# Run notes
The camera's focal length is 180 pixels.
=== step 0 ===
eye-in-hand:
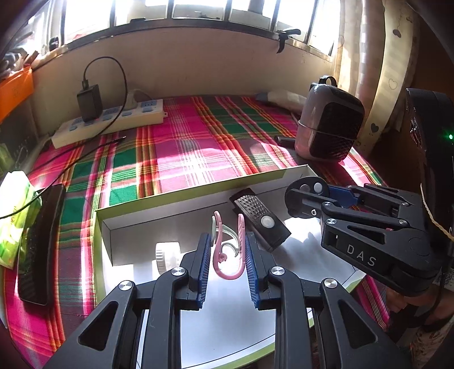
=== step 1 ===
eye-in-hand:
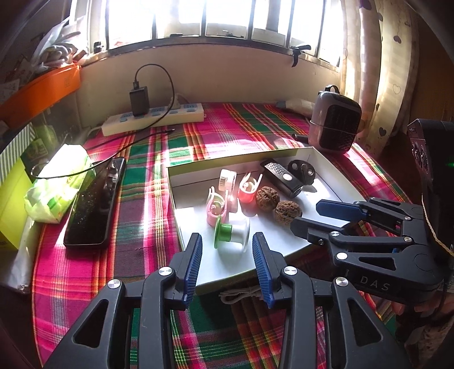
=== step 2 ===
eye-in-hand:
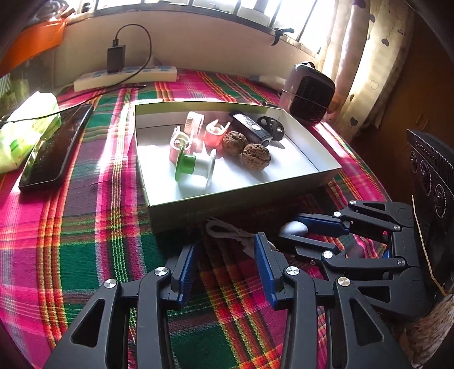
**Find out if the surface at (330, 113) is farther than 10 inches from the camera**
Yep

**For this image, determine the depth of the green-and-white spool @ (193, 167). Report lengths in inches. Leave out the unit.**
5.7

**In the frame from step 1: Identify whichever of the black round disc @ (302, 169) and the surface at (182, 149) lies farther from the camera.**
surface at (182, 149)

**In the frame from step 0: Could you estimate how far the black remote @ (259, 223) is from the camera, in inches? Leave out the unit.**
6.1

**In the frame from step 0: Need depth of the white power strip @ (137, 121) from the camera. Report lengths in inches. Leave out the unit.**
10.7

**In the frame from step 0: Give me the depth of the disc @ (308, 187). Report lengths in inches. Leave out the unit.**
6.1

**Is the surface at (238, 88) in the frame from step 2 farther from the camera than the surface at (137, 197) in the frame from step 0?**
Yep

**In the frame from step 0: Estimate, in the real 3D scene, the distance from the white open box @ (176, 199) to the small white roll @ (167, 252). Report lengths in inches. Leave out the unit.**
2.1

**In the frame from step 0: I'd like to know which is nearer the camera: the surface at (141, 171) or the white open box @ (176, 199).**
white open box @ (176, 199)

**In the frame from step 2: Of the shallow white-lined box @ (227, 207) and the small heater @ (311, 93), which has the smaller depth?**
shallow white-lined box

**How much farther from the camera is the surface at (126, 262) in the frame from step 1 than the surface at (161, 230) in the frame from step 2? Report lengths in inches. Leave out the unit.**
1.3

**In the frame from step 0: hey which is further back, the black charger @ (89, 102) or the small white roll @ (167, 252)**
black charger

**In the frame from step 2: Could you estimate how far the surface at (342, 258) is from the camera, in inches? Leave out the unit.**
3.8

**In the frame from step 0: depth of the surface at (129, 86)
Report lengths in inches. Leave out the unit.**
12.5

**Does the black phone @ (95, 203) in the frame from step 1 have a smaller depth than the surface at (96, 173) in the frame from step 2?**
Nope

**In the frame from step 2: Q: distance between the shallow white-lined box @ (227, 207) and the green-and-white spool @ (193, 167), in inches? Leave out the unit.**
1.7

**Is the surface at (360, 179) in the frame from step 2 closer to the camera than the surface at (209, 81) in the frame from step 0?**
Yep

